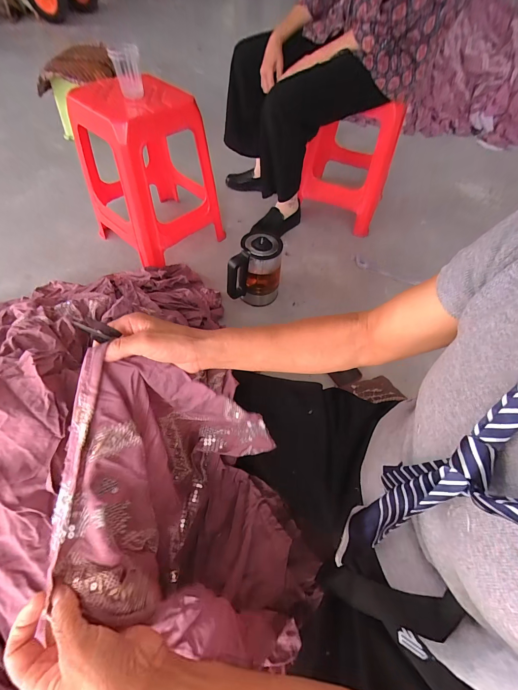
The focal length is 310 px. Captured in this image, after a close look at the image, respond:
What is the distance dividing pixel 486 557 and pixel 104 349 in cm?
33.5

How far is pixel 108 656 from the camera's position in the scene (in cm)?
21.1

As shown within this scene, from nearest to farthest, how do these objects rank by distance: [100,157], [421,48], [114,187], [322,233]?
[421,48] → [100,157] → [114,187] → [322,233]

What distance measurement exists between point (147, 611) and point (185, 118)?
99.0 centimetres

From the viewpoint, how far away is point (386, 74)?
812 mm

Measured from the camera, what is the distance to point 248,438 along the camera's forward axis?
421 mm

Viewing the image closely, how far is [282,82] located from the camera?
81.4 cm

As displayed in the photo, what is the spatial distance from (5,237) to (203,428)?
112.0cm

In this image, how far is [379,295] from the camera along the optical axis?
1033 millimetres

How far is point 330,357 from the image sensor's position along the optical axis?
1.217ft

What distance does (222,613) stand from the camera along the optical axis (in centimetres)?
36.6

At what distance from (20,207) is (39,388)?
108.1cm

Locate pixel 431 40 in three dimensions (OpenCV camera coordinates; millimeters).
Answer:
(443, -783, 795)

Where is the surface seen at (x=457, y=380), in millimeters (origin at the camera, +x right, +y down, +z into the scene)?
(150, 27, 234)

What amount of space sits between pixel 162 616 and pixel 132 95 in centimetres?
99.6

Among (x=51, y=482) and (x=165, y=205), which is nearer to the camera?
(x=51, y=482)

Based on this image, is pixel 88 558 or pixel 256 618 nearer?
pixel 88 558

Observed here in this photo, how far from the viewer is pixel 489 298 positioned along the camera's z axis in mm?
219

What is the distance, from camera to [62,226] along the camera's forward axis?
3.637ft

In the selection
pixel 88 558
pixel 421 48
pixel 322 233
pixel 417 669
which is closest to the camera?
pixel 88 558

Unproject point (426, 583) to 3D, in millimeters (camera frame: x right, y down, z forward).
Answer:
(157, 224, 290)

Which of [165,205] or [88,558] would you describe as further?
[165,205]

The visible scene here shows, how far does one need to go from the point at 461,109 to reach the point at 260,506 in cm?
230.5
